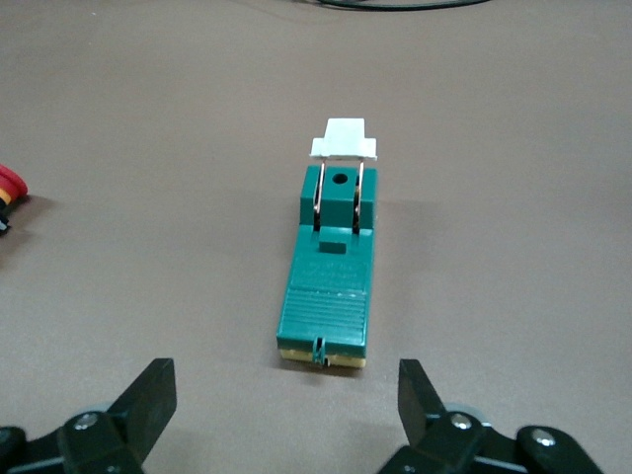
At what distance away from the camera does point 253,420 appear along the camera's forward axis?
0.609 ft

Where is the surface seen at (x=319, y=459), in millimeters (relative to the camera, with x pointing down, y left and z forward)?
(99, 0, 173)

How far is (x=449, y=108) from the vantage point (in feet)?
1.07

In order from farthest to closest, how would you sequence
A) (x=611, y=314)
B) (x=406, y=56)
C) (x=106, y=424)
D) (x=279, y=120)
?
1. (x=406, y=56)
2. (x=279, y=120)
3. (x=611, y=314)
4. (x=106, y=424)

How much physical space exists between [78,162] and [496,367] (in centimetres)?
34.2

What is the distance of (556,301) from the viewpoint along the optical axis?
0.693 feet

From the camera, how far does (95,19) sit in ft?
1.62

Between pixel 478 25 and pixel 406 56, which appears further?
pixel 478 25

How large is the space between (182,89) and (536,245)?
340mm

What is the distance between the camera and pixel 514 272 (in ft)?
0.74

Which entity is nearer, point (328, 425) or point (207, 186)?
point (328, 425)

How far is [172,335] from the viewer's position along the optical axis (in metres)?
0.22

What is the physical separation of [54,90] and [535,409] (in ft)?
1.61

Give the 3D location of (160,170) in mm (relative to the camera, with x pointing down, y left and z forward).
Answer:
(-57, 126, 304)

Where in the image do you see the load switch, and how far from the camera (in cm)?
(329, 286), 19.4 cm

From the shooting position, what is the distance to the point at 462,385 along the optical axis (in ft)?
0.62

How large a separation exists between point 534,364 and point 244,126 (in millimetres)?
274

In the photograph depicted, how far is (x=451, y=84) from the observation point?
1.140 feet
